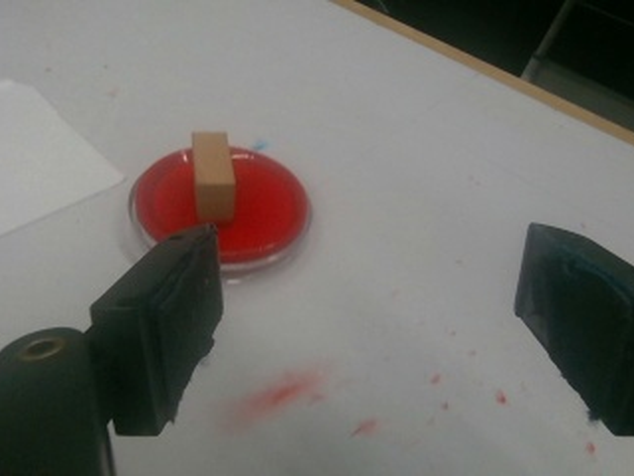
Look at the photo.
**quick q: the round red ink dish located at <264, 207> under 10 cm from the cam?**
No.

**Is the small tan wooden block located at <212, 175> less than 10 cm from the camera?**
No.

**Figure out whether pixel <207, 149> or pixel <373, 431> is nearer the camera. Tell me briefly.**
That would be pixel <373, 431>.

